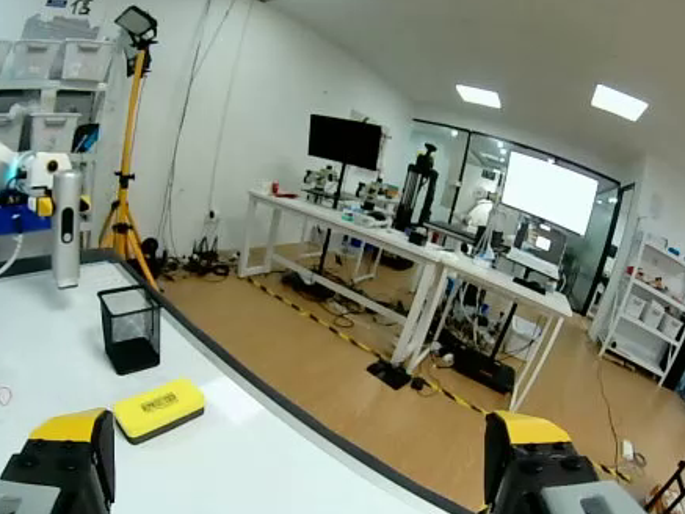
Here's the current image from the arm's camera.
For this image, determine the depth of the eraser at 159,409. [metres] Number only.
0.30

camera to the holder at 130,328 distance pls
[metres] Number only.
0.35

Report the depth value at point 52,99. [metres] Number only.
1.01

Does point 202,251 appear deeper in the image than point 232,345?
Yes

Is point 375,127 more in the foreground than point 387,58?
Yes

I need to know if point 162,212 is closer than 1 m to the camera.
No

what is distance of point 480,296 to the camera
[metres] Number only.
2.75

For the log: distance between the holder at 130,328 and point 52,99 (metres)? Number only.
1.58

